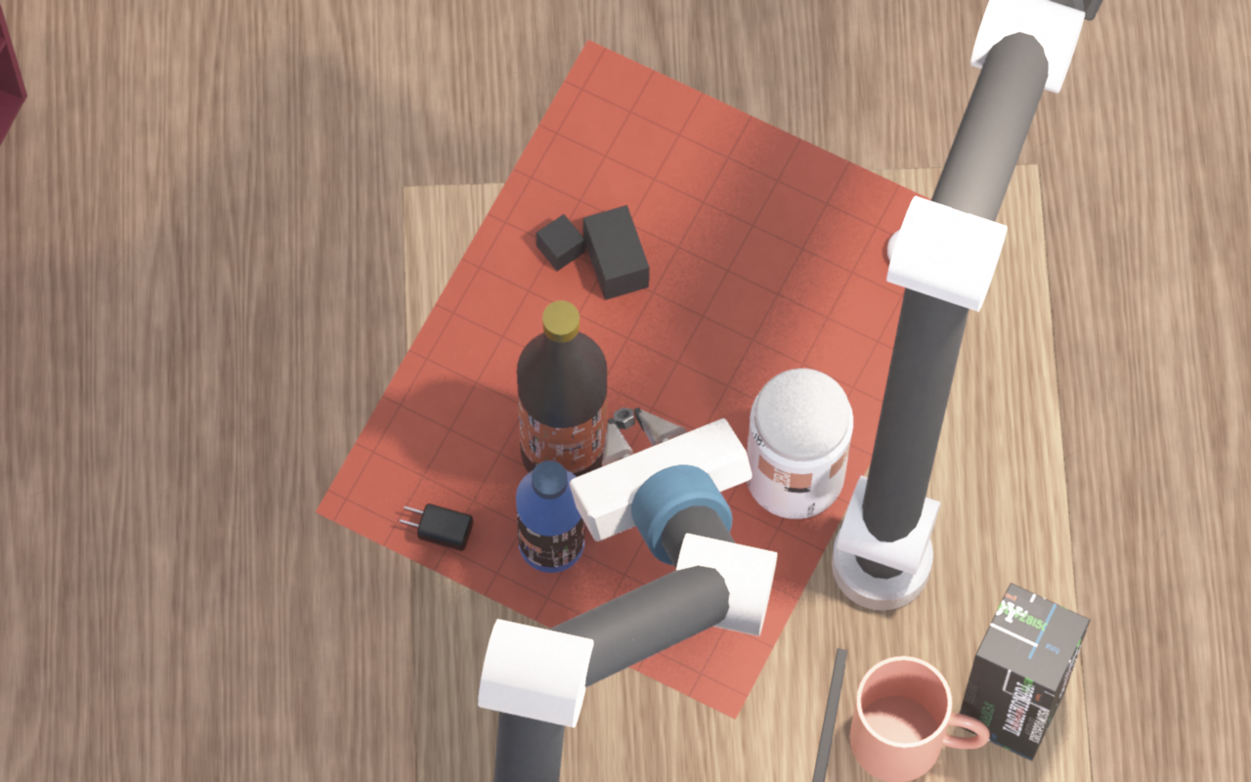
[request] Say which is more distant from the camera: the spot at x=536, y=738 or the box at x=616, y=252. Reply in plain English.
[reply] The box at x=616, y=252 is the more distant one.
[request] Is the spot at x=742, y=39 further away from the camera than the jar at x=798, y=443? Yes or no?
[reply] yes
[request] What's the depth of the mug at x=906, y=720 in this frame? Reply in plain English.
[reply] It's roughly 355 centimetres from the lens.
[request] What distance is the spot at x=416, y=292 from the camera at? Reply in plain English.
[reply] Approximately 370 centimetres.
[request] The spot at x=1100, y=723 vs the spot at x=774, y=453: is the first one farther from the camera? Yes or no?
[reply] yes
